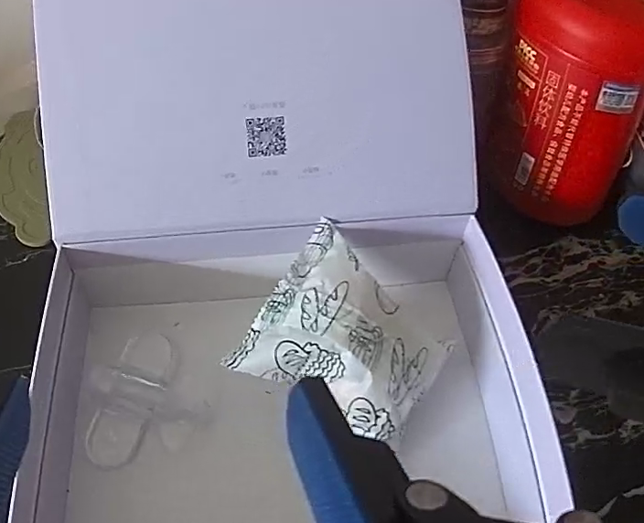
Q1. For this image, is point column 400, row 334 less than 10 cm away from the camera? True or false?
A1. False.

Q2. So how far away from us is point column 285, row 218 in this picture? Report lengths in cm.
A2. 28.1 cm.

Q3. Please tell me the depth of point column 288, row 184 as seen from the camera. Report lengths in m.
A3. 0.277 m.

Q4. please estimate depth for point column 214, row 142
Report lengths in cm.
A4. 26.6 cm.

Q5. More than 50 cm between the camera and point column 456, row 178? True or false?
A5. False.

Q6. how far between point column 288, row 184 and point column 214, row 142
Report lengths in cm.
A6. 4.2 cm.

